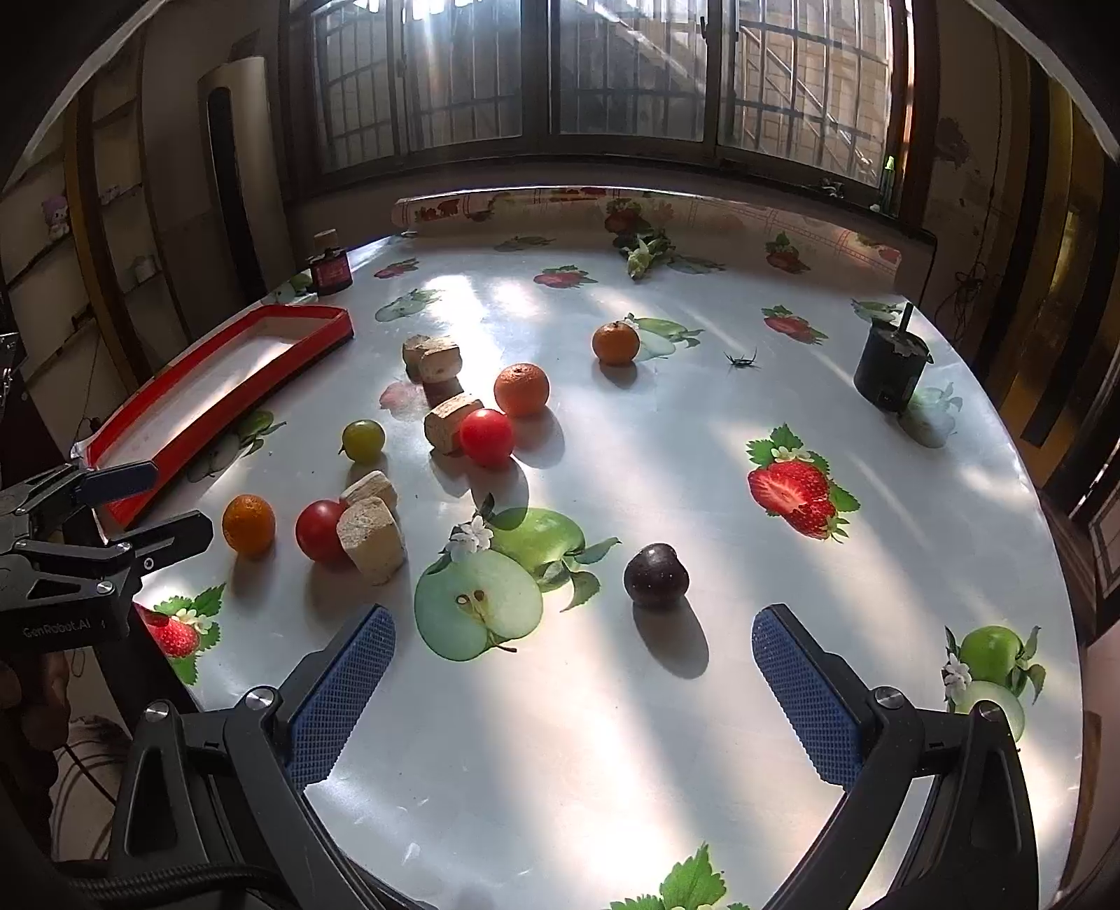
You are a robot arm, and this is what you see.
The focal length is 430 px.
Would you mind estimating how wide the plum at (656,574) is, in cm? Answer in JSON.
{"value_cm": 2.6}
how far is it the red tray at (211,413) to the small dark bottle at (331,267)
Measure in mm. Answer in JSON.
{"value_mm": 338}
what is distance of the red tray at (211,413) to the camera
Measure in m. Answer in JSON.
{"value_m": 0.252}
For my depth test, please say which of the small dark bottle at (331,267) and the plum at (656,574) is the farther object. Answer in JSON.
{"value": "small dark bottle"}
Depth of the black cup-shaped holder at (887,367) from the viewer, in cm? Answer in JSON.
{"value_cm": 27.5}
